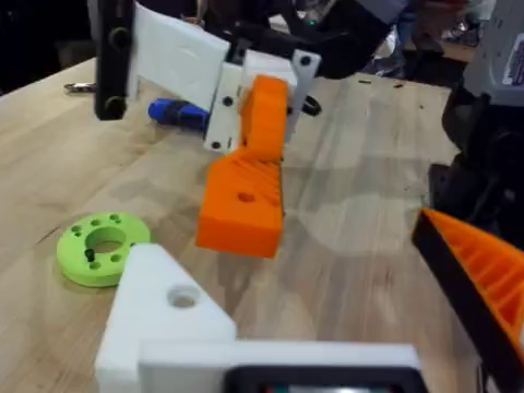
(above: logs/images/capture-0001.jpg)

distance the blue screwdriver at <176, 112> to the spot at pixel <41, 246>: 29.7 cm.
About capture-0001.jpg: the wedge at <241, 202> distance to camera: 18.8 cm.
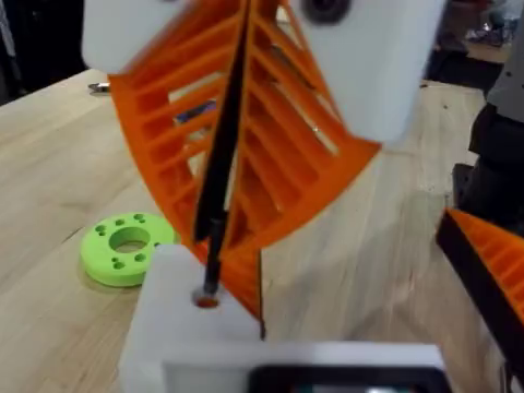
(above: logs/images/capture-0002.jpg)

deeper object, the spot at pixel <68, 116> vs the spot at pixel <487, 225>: The spot at pixel <68, 116>.
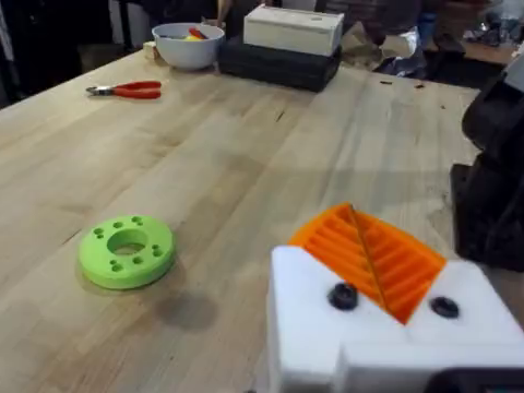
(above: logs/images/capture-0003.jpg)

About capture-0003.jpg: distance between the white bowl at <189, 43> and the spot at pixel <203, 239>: 51.4 cm.
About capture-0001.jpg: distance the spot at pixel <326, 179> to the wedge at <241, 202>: 36.8 cm.
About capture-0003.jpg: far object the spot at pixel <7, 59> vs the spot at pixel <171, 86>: The spot at pixel <7, 59>.
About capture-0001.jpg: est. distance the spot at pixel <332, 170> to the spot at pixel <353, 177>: 3.2 cm.
